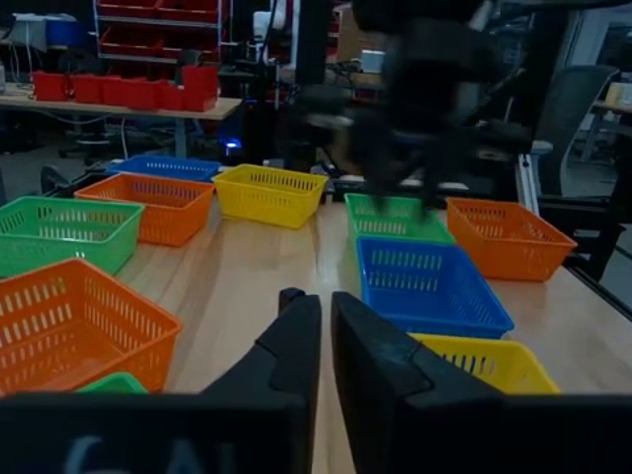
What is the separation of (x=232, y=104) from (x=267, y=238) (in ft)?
6.06

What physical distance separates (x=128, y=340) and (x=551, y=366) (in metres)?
0.37

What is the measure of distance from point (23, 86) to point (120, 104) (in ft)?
2.76

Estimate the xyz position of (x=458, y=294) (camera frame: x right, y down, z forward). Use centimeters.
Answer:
(14.8, 6.0, 45.2)

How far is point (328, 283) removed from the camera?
492mm

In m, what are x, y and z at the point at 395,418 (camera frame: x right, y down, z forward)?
(0.012, 0.027, 0.063)

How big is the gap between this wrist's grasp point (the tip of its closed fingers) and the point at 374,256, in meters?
0.37

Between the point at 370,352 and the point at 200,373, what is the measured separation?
29.8 centimetres

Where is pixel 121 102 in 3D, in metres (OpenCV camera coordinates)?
(-0.928, -0.644, 1.983)

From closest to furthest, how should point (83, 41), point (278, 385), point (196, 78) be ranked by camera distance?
point (278, 385) → point (196, 78) → point (83, 41)

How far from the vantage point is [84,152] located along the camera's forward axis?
354.2cm

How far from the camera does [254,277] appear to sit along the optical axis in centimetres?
49.2

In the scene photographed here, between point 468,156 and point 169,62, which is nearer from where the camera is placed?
point 468,156

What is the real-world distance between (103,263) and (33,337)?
11.1cm

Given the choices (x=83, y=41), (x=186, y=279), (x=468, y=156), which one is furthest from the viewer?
(x=83, y=41)

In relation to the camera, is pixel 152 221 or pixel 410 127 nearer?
pixel 410 127

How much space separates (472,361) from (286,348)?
11.38 inches

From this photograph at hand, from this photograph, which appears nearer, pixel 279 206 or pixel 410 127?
pixel 410 127

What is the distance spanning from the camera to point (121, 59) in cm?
341.6

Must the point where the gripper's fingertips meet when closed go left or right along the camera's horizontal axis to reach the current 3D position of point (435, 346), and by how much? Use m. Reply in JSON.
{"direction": "right", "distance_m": 0.084}

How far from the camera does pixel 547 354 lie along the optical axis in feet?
1.34

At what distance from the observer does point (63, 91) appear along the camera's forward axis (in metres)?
1.98

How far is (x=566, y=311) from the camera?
488 millimetres

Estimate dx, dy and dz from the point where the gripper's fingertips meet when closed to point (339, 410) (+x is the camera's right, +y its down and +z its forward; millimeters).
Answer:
(13, 110, 209)

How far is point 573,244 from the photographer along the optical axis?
20.16 inches

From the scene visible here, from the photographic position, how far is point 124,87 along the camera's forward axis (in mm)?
1961

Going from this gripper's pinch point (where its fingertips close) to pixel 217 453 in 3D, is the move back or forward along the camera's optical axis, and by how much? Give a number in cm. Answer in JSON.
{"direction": "back", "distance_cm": 7.6}
